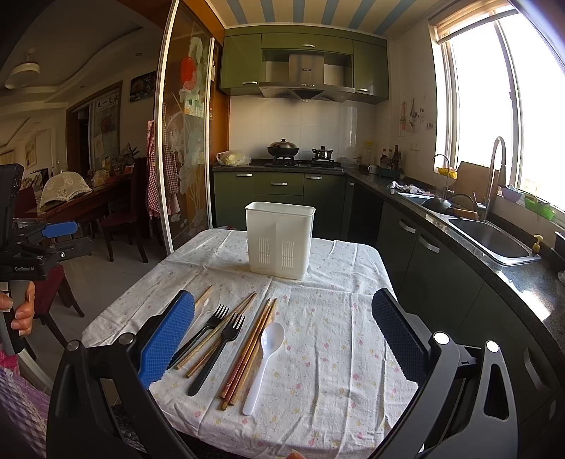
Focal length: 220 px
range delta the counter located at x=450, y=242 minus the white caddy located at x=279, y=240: 2.9 in
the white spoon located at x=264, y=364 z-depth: 10.8 in
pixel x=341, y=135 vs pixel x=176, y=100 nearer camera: Pixel x=176, y=100
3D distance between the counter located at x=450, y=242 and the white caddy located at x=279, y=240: 21.4 in
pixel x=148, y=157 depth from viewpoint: 53.0 in
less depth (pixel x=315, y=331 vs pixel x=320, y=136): Pixel x=315, y=331
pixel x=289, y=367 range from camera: 10.9 in
